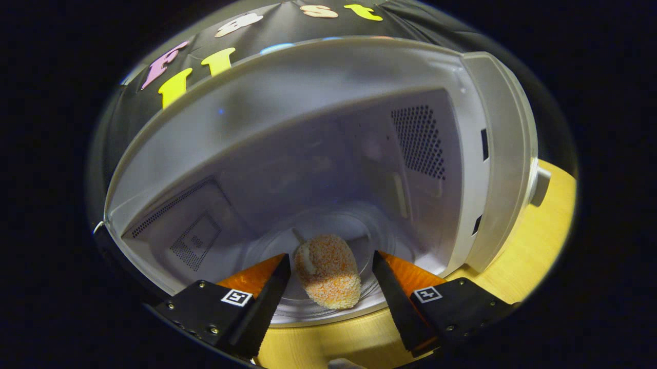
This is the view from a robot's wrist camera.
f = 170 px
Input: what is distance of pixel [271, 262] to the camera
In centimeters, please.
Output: Estimated at 12cm.
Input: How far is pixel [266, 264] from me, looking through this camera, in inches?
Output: It's roughly 5in from the lens.
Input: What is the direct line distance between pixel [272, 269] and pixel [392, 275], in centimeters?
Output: 9cm or so.
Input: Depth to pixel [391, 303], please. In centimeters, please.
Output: Estimated at 8cm.
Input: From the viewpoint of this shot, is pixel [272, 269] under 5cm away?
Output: No.
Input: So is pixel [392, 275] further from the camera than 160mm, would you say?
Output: No.
